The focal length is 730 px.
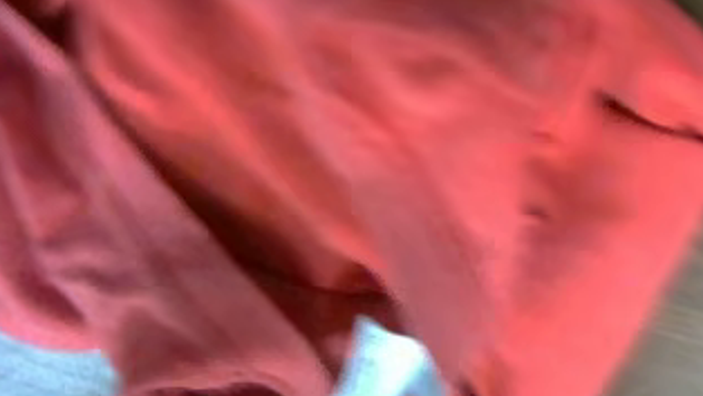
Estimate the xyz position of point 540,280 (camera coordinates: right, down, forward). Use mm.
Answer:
(53, 23, 198)

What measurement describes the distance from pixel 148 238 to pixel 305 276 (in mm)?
45

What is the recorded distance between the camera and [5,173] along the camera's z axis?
0.760 ft

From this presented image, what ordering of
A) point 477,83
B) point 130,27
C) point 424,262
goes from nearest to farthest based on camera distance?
point 477,83 → point 424,262 → point 130,27

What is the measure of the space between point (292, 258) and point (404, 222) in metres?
0.040

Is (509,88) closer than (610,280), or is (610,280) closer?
(509,88)

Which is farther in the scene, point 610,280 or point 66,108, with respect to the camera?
point 66,108

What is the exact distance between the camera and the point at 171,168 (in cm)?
22.5

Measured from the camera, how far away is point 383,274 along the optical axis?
203mm

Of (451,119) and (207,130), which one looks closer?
(451,119)

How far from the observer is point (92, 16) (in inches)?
8.77

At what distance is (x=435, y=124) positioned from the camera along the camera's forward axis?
182 mm

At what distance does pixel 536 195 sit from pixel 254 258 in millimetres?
84

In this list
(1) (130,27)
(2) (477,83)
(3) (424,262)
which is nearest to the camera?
(2) (477,83)

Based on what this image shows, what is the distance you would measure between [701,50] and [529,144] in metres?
0.051

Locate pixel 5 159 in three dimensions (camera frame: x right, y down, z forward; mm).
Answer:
(-98, -11, 231)

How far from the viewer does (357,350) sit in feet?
0.671

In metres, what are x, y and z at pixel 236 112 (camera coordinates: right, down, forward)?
(-0.031, -0.024, 0.214)

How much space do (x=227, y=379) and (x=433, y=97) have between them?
95 mm

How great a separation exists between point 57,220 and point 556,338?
150 mm

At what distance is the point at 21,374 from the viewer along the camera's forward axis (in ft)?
1.149

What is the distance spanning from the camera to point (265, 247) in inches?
8.64

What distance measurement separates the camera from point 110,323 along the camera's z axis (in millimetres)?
222
